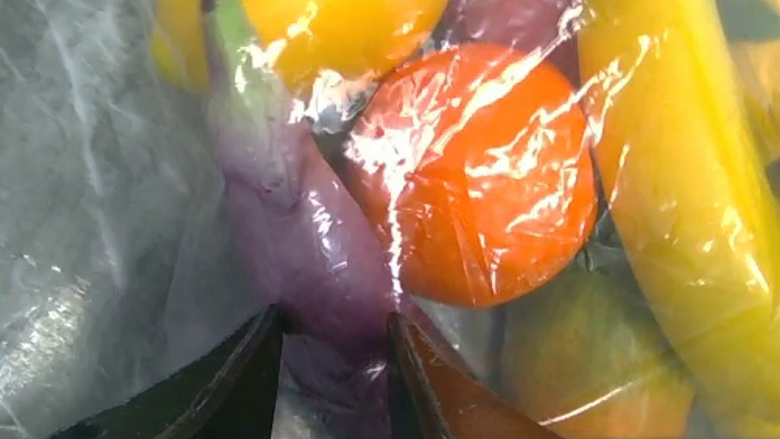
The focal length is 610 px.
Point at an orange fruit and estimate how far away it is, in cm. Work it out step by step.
Position in the image: (469, 173)
Opposite edges: (418, 59), (540, 283)
Apparent size = √((540 - 418)² + (283 - 59)²) = 255 px
True size ≈ 6.5 cm
Distance from the camera = focal length · true size / apparent size = 610 · 6.5 / 255 = 15.5 cm
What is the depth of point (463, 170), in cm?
15.0
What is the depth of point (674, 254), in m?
0.15
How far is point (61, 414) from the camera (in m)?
0.18
